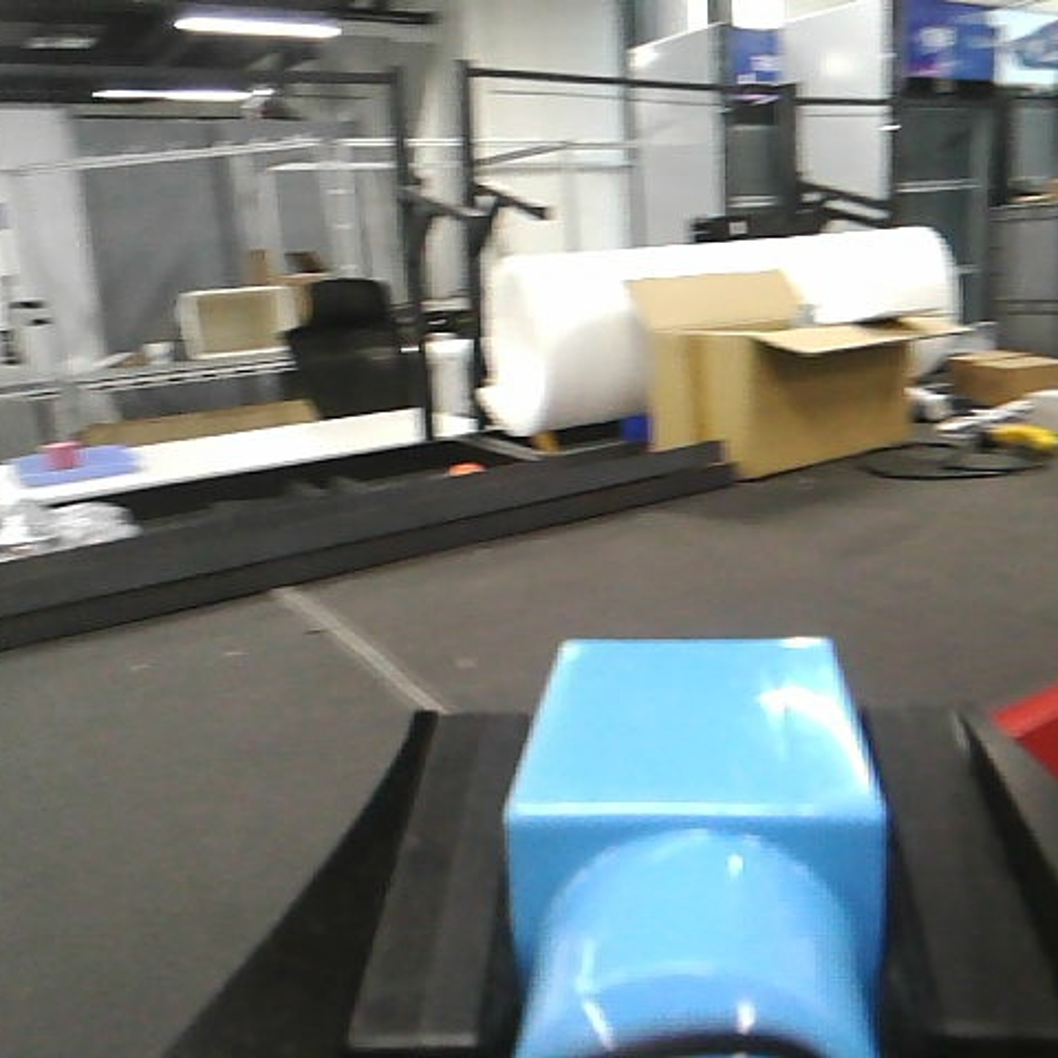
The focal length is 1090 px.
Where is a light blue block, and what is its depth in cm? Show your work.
Location: (697, 810)
Edges: (510, 849), (885, 847)
Size in pixels = √((885 − 510)² + (849 − 847)²) = 375 px
Real size ≈ 3.1 cm
Distance = focal length × real size ÷ size in pixels = 1090 × 3.1 ÷ 375 = 9.0 cm
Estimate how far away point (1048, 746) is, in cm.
93.6
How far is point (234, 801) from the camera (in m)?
0.884
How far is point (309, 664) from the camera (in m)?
1.171
